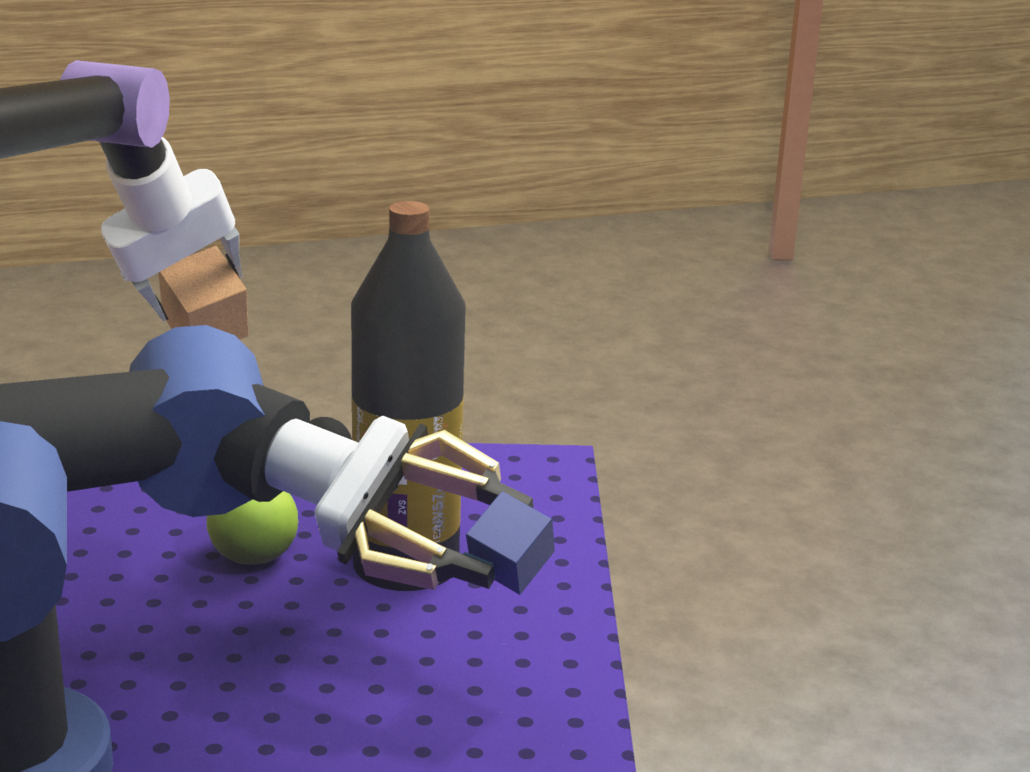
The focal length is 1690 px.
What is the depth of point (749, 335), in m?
3.714
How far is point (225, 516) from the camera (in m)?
1.355
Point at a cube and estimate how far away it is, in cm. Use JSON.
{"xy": [512, 540], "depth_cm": 112.4}
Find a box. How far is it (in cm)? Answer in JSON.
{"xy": [204, 293], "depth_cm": 163.0}
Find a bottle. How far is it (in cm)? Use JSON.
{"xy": [409, 370], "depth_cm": 127.7}
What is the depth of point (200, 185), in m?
1.545
